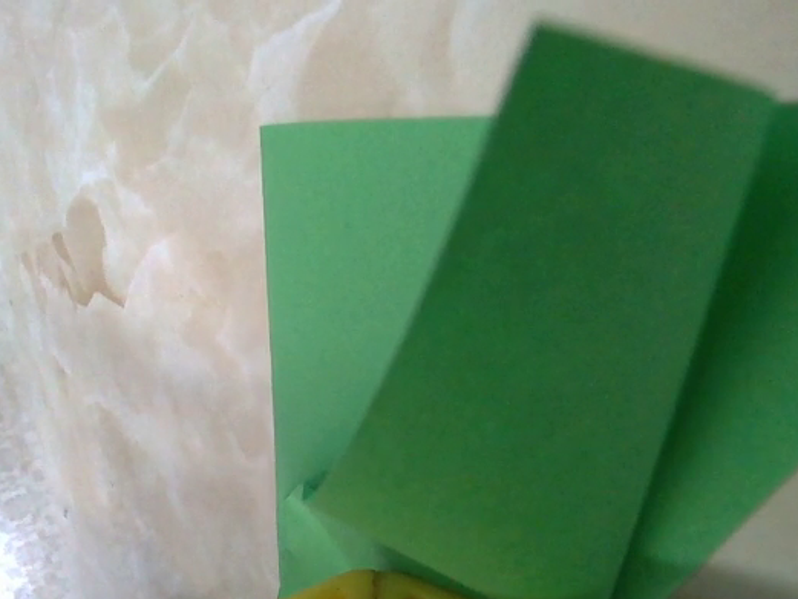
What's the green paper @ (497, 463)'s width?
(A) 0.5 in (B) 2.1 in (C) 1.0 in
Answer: C
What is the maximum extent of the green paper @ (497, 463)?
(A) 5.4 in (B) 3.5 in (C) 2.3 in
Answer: C
